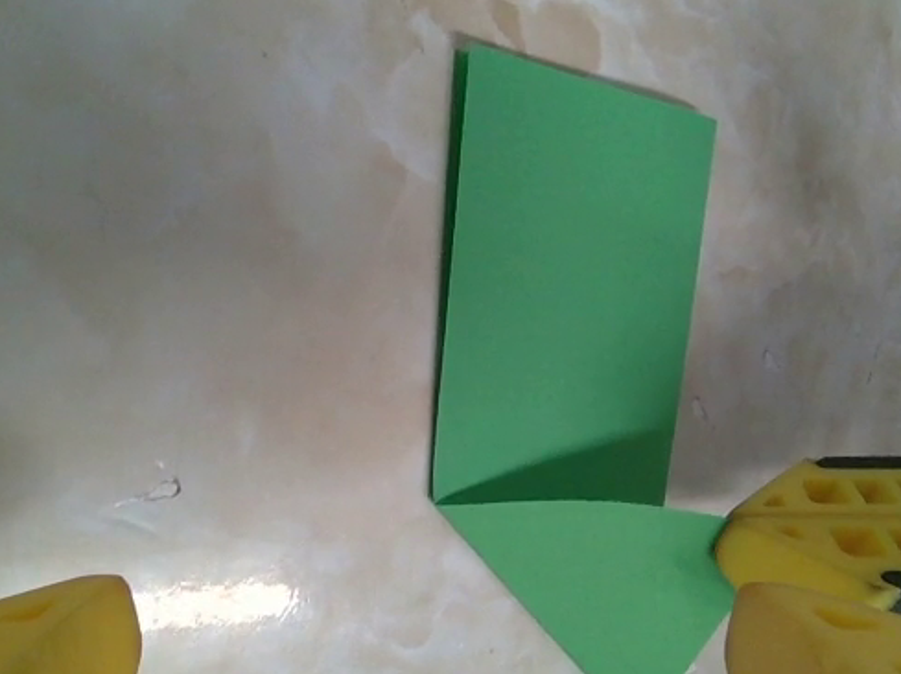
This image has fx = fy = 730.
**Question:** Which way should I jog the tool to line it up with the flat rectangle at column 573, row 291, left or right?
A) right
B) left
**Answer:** A

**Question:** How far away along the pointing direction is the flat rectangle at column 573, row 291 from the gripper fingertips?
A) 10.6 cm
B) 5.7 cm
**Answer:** A

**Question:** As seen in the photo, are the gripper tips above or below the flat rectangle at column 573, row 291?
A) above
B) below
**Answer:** B

